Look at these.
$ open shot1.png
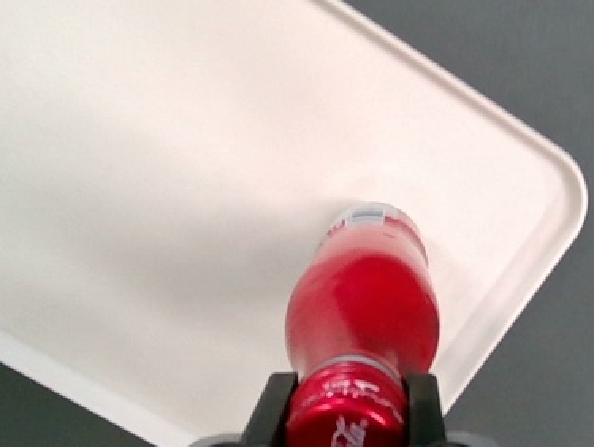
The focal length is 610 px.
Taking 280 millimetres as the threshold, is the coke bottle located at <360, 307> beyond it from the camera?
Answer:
No.
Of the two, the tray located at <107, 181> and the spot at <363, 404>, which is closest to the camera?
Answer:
spot at <363, 404>
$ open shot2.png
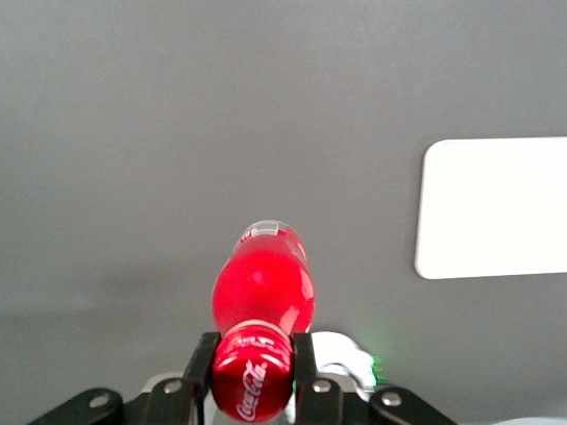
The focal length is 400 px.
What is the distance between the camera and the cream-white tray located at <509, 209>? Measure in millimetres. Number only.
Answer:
759
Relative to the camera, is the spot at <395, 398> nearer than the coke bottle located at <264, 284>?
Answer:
Yes.
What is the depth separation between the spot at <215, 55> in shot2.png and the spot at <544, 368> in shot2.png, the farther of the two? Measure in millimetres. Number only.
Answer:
238
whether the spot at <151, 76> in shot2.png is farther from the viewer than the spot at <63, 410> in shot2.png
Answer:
Yes.
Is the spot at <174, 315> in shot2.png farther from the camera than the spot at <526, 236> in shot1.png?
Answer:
Yes.
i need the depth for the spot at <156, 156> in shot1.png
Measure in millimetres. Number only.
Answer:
322
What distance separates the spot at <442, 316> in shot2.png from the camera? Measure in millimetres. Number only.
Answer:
806
